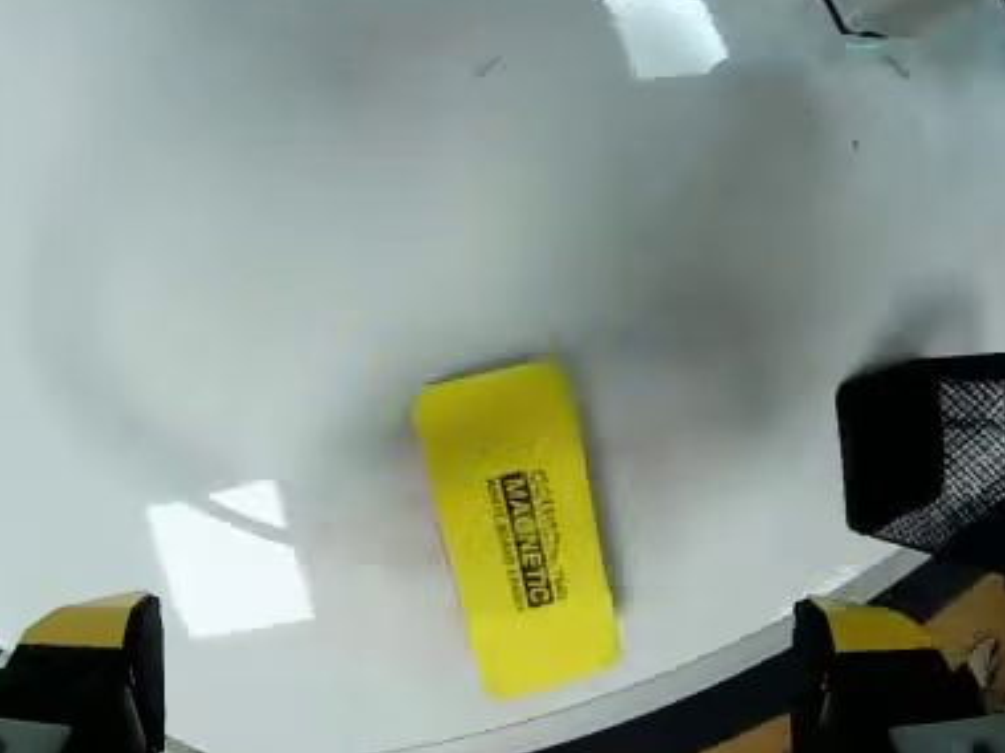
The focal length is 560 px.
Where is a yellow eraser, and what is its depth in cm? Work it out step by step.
Pixel: (502, 430)
Endpoints: (447, 546), (592, 511)
Size in the image = √((592 - 447)² + (546 - 511)²) = 149 px
Real size ≈ 4.7 cm
Distance from the camera = focal length · real size / size in the image = 560 · 4.7 / 149 = 17.7 cm
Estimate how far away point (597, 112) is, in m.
0.203
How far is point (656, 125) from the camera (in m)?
0.205
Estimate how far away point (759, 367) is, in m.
0.205
